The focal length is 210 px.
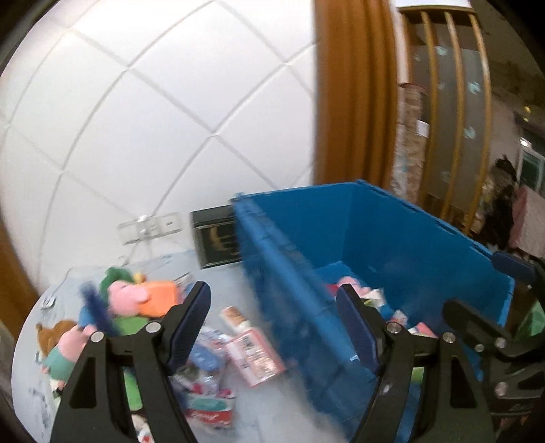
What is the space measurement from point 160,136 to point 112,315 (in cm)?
56.3

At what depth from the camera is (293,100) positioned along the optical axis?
73.5 centimetres

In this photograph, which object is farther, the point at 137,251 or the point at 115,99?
the point at 137,251

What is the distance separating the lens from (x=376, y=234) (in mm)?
576

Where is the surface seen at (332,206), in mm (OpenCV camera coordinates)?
(187, -71, 625)

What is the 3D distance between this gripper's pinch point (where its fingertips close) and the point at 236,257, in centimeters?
61.6

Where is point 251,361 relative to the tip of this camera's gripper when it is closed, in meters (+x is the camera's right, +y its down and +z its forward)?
(-0.039, 0.232, 0.233)

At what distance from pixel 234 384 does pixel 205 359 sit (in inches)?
3.30

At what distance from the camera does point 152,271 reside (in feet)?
2.255

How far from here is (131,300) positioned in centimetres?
36.1

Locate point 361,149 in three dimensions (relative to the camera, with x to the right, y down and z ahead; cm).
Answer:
(39.9, -35.5, 81.5)

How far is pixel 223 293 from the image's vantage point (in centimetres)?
61.4

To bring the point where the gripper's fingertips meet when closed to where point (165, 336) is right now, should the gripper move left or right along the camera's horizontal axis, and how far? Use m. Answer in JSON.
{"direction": "left", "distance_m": 0.043}

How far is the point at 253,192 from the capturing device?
0.842 metres

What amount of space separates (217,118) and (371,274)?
74.0cm

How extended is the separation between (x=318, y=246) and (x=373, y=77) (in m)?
0.815

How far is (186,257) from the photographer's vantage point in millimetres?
770

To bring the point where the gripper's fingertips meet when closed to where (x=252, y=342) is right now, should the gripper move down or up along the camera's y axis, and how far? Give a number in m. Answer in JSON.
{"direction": "down", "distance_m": 0.200}

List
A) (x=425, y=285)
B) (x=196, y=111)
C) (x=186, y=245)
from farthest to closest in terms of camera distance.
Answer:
(x=186, y=245)
(x=196, y=111)
(x=425, y=285)

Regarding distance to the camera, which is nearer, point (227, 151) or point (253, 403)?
point (253, 403)

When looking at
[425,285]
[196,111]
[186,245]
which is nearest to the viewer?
[425,285]

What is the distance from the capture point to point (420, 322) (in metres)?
0.428

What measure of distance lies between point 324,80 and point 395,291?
81.0cm

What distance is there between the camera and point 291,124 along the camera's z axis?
78.1 cm

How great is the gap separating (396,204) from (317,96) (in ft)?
1.891

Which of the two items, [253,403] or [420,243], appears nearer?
[253,403]

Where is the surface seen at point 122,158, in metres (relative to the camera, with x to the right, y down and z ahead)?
(-0.507, -0.241, 0.552)
